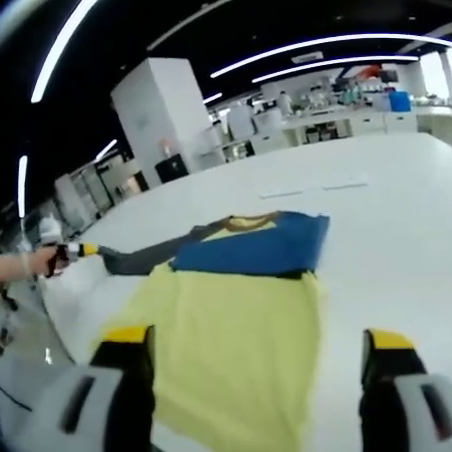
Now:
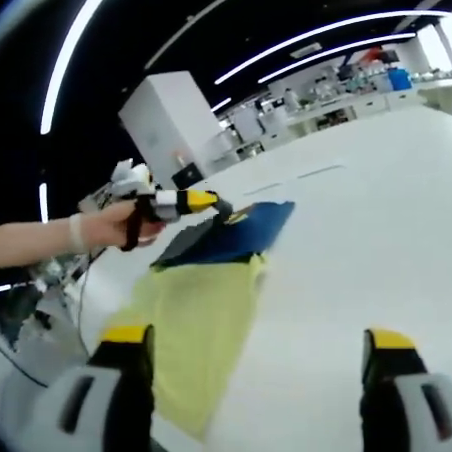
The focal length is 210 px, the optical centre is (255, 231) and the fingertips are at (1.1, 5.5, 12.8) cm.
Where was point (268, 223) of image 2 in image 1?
[310, 238]
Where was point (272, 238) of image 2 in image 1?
[317, 254]
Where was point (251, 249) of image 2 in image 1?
[302, 266]
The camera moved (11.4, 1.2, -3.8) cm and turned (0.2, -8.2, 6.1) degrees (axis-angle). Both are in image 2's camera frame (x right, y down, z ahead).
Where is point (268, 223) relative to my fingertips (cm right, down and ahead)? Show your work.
In image 1: (310, 238)
Lens distortion: small
With the camera's turn undone = (310, 238) rotated by (-0.2, 8.2, -6.1) degrees = (344, 231)
Disparity in x = 344 - 268 = 76 px
Pixels from centre = 344 - 255 = 89 px
Depth = (focal length * move right - pixels from centre * move ahead) / disparity = (210 * 11.4 - 89 * (-3.8)) / 76 = (2394 - (-338.2)) / 76 = 2732.2 / 76 = 35.9 cm
Right of the camera = (x - centre x) * depth / focal length = (268 - 255) * 35.9 / 210 = 2.2 cm
Down from the camera = (y - centre y) * depth / focal length = (223 - 231) * 35.9 / 210 = -1.4 cm
From the fingertips = (right, down, depth) - fingertips = (2.2, -1.4, 35.9) - (1.1, 5.5, 12.8) = (1.1, -6.9, 23.1) cm
Between the fingers? no
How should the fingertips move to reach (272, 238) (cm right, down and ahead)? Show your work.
In image 1: (317, 254)
Lens distortion: small
With the camera's turn undone = (317, 254) rotated by (-0.2, 8.2, -6.1) degrees = (354, 247)
Disparity in x = 354 - 272 = 82 px
Pixels from centre = 354 - 255 = 99 px
Depth = (focal length * move right - pixels from centre * move ahead) / disparity = (210 * 11.4 - 99 * (-3.8)) / 82 = (2394 - (-376.2)) / 82 = 2770.2 / 82 = 33.8 cm
Right of the camera = (x - centre x) * depth / focal length = (272 - 255) * 33.8 / 210 = 2.7 cm
Down from the camera = (y - centre y) * depth / focal length = (238 - 231) * 33.8 / 210 = 1.1 cm
From the fingertips = (right, down, depth) - fingertips = (2.7, 1.1, 33.8) - (1.1, 5.5, 12.8) = (1.6, -4.4, 21.0) cm
Between the fingers? no
